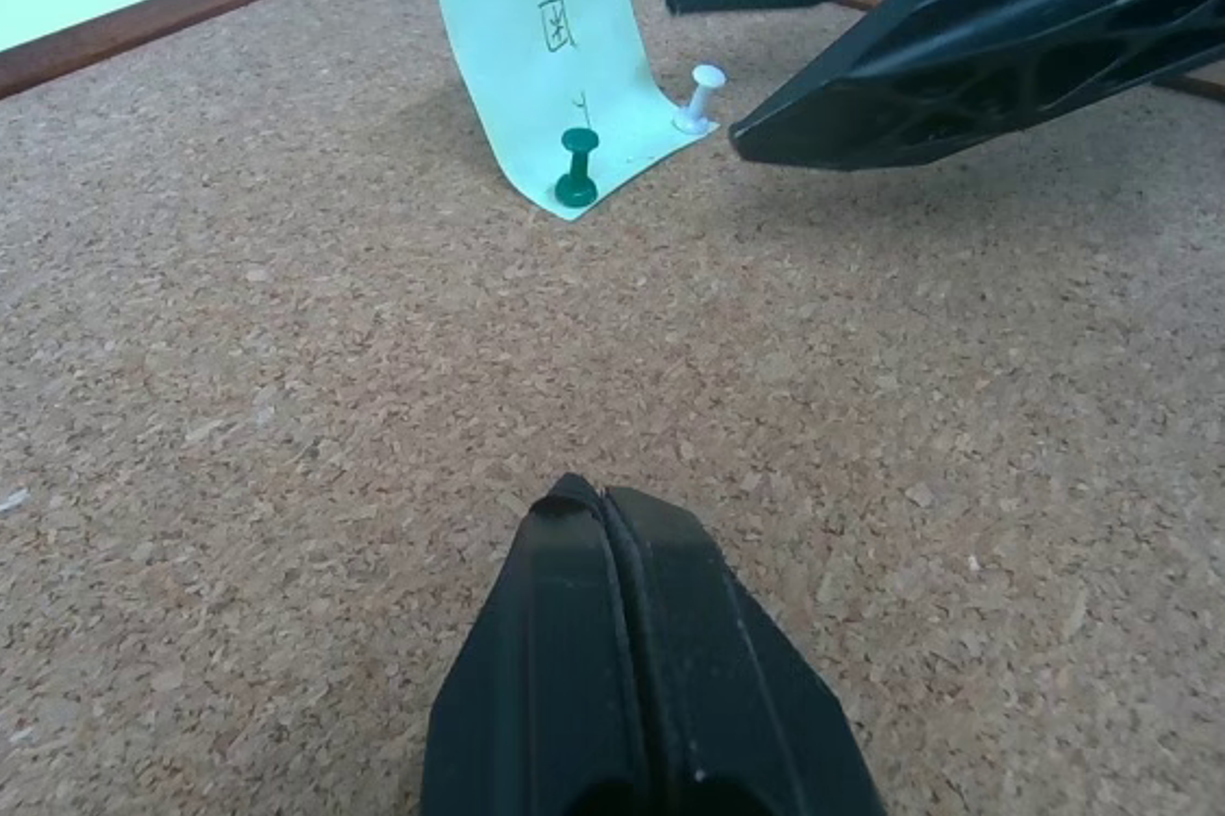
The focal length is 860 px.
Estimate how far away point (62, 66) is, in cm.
19.8
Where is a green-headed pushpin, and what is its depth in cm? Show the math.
Location: (575, 190)
Edge pixels: (576, 129), (576, 207)
Span in the image = 207 - 129 = 78 px
Actual span ≈ 1.4 cm
Distance = focal length * actual span / span in the image = 860 * 1.4 / 78 = 15.4 cm
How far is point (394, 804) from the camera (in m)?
0.086
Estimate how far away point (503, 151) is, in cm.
16.4
